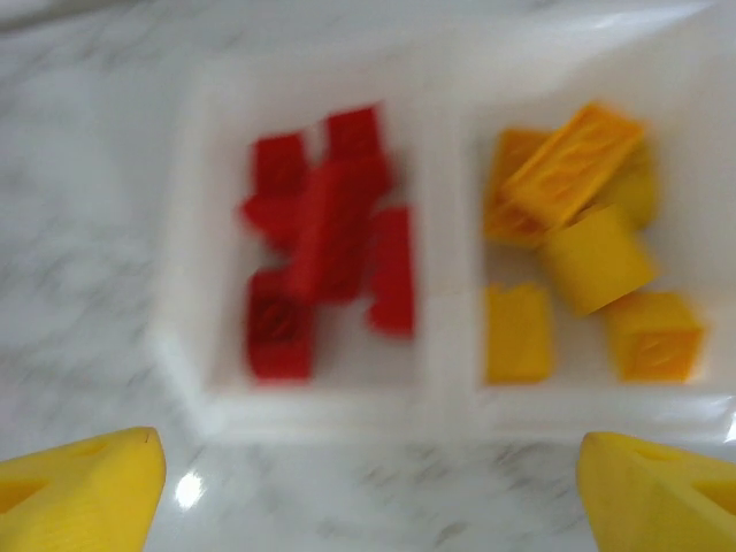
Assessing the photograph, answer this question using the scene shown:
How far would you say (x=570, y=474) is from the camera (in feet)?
0.695

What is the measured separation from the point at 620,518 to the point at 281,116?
0.230m

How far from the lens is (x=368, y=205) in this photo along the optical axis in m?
0.228

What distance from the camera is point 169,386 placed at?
0.257 meters

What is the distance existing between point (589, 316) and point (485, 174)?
0.302 ft

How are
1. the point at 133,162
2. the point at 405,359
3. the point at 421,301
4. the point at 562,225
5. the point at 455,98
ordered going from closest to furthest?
the point at 421,301 → the point at 455,98 → the point at 562,225 → the point at 405,359 → the point at 133,162

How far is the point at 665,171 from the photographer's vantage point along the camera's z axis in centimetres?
22.3

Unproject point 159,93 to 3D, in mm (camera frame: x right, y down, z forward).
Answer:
(-150, -134, 323)

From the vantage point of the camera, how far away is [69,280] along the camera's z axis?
289 mm

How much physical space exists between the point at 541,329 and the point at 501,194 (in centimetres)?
7.1

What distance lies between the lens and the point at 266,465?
0.772 ft

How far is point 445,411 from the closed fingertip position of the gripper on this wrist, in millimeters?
98

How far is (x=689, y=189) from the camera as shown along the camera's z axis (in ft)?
0.668

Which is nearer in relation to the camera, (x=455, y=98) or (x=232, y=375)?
(x=455, y=98)

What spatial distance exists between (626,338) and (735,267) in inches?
1.93

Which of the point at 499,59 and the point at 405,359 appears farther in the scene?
the point at 405,359

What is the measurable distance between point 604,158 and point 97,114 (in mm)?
336

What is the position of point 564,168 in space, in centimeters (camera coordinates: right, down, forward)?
(9.4, -5.3, 21.5)

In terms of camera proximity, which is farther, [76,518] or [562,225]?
[562,225]

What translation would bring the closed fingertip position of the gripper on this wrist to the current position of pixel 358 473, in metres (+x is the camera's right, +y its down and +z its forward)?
(-0.005, 0.061, 0.134)

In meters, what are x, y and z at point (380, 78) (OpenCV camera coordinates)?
(0.006, -0.098, 0.220)

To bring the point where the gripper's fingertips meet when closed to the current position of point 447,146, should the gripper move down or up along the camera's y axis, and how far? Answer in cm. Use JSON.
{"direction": "up", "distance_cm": 9.0}

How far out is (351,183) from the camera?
0.221 meters

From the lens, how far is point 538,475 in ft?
0.701

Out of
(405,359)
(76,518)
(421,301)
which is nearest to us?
(76,518)

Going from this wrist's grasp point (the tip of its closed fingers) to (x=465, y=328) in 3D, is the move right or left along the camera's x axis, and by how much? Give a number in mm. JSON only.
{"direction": "right", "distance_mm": 34}

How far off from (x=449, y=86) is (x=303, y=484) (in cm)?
20.2
